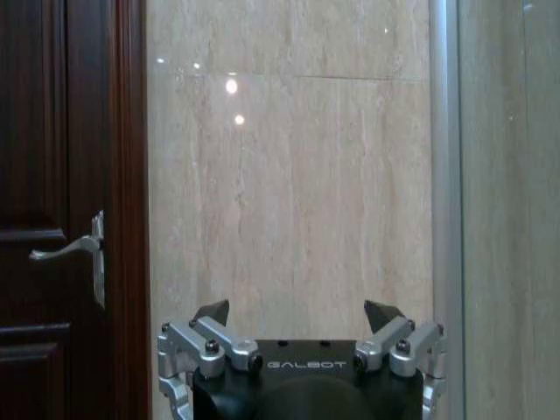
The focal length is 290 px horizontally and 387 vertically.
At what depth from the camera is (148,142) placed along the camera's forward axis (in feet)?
1.538

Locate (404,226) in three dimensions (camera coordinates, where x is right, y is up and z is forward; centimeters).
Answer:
(21.3, -1.6, 50.5)

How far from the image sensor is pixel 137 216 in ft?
1.491

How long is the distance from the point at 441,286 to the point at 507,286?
9.9 centimetres

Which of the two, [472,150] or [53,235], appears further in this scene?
[53,235]

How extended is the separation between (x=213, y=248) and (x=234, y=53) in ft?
0.823

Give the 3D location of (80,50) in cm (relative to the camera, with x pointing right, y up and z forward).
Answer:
(-41.0, 24.5, 55.5)

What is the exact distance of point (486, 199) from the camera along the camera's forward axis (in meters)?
0.458

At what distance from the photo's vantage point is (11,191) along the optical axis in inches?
21.41

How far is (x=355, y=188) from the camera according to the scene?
496mm

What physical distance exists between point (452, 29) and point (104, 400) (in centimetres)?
85.2

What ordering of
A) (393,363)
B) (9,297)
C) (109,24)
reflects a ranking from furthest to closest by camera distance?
(9,297), (109,24), (393,363)

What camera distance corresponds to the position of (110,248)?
460mm

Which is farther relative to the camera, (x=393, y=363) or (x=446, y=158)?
(x=446, y=158)

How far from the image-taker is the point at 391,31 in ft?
1.634

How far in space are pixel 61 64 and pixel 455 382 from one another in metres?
0.873

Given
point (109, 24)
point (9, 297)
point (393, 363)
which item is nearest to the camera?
point (393, 363)

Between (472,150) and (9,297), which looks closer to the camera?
(472,150)

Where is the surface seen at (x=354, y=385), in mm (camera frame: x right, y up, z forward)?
(29, -53, 116)

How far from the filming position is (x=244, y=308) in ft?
1.591

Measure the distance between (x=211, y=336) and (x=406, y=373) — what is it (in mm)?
91

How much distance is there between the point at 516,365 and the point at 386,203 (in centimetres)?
26.1

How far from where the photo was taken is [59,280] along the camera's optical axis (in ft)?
1.818
